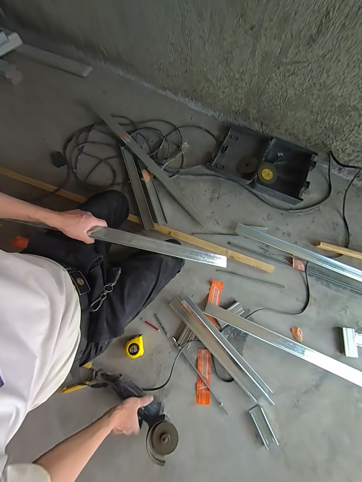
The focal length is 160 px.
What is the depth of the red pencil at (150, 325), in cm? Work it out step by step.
Edge pixels: (140, 318), (159, 331)
True size across the line of sight ≈ 9.8 cm
Size in the image = sqrt((159 - 140)^2 + (331 - 318)^2) = 23 px
Distance = focal length * true size / size in the image = 160 * 9.8 / 23 = 68.2 cm
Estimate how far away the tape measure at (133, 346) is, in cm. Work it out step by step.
Edge pixels: (135, 336), (135, 358)
True size across the line of sight ≈ 9.3 cm
Size in the image = 358 - 336 = 22 px
Distance = focal length * true size / size in the image = 160 * 9.3 / 22 = 67.6 cm
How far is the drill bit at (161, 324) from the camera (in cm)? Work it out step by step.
Edge pixels: (154, 313), (168, 337)
True size across the line of sight ≈ 11.7 cm
Size in the image = sqrt((168 - 154)^2 + (337 - 313)^2) = 28 px
Distance = focal length * true size / size in the image = 160 * 11.7 / 28 = 66.9 cm
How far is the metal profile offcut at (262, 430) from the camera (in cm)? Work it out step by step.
Edge pixels: (257, 404), (277, 446)
True size across the line of sight ≈ 17.3 cm
Size in the image = sqrt((277 - 257)^2 + (446 - 404)^2) = 47 px
Distance = focal length * true size / size in the image = 160 * 17.3 / 47 = 58.9 cm
